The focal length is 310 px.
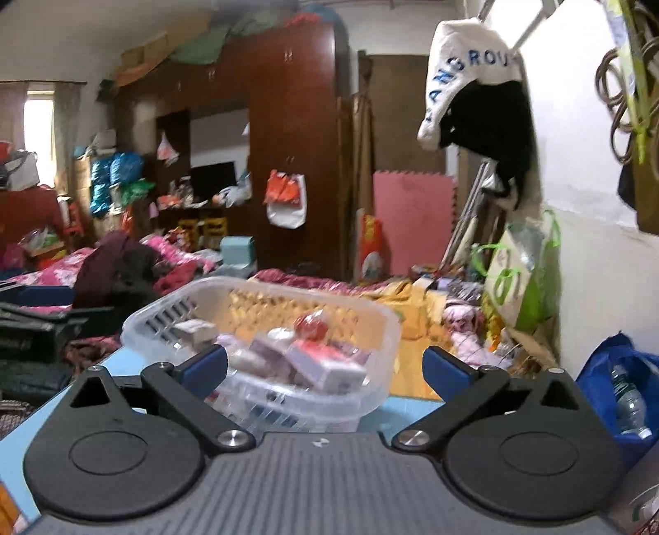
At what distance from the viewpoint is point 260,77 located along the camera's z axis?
2.157 meters

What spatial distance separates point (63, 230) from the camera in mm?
2264

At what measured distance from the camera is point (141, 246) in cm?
114.3

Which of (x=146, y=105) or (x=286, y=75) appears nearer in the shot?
(x=286, y=75)

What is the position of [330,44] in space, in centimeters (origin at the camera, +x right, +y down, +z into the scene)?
(2.9, -183.4, 192.5)

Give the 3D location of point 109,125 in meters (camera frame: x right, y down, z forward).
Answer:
(-2.685, -1.865, 2.759)

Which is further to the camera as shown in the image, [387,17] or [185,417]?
[387,17]

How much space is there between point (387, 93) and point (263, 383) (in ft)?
9.378

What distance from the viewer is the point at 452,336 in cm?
90.4

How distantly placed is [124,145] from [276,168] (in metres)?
2.061

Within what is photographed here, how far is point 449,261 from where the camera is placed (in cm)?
178.3

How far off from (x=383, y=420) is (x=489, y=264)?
1.232 metres

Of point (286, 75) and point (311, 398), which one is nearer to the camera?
point (311, 398)

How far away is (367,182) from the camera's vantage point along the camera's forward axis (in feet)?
8.474

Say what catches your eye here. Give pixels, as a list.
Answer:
- water bottle [627, 405]

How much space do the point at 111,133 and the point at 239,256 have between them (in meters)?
2.341

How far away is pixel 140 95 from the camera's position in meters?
2.488

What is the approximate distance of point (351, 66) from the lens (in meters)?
2.381
